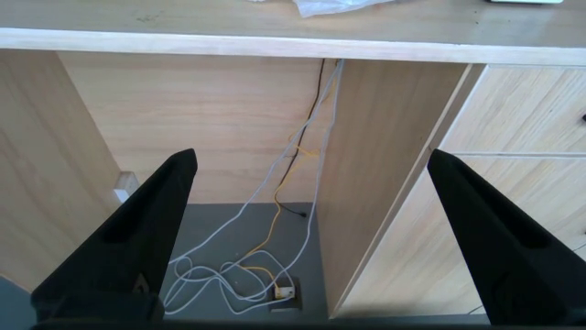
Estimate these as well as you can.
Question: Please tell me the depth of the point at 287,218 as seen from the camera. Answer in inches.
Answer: 47.5 inches

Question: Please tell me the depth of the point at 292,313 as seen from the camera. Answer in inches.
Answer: 40.0 inches

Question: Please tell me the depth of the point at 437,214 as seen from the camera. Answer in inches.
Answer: 20.1 inches

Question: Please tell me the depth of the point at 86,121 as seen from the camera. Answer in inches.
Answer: 34.9 inches

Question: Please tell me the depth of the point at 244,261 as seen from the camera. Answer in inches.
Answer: 43.4 inches

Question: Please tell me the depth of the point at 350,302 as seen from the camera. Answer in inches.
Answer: 31.9 inches

